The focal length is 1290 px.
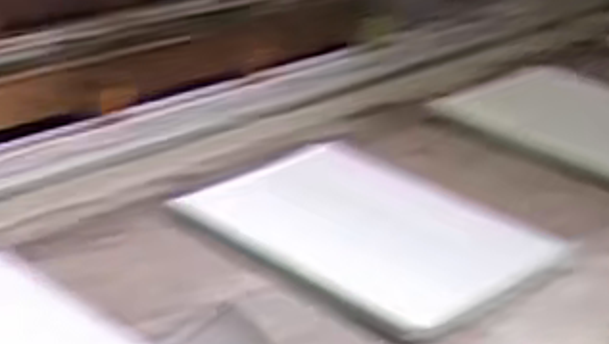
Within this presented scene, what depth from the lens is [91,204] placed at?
1073 millimetres

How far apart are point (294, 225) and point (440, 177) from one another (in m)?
0.15

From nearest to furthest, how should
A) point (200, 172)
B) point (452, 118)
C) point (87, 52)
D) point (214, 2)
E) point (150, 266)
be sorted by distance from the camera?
point (150, 266), point (200, 172), point (452, 118), point (87, 52), point (214, 2)

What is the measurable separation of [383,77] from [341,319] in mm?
509

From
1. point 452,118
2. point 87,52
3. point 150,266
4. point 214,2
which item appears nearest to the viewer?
point 150,266

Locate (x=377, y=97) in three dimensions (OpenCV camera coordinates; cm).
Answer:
(7.7, -7.8, 135.9)

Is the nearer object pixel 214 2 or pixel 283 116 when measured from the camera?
pixel 283 116

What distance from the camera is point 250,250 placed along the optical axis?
106.1 cm

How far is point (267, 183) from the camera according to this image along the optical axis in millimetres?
1137

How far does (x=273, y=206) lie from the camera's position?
3.633 ft

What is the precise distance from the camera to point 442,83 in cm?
141.6

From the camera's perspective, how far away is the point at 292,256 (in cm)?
106.5

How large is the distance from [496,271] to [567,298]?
0.06 metres

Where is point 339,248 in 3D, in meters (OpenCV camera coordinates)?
(0.029, 0.064, 1.068)

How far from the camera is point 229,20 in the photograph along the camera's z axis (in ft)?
5.46

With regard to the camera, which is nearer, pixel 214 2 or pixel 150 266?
pixel 150 266

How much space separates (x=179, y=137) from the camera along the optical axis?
1.19 m

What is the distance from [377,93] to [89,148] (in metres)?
0.36

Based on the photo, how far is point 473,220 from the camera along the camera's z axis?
1093 mm

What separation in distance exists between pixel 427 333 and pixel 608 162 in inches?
16.09

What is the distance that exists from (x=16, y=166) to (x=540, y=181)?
0.46m

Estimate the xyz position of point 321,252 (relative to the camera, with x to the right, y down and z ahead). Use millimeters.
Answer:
(14, 67, 1068)
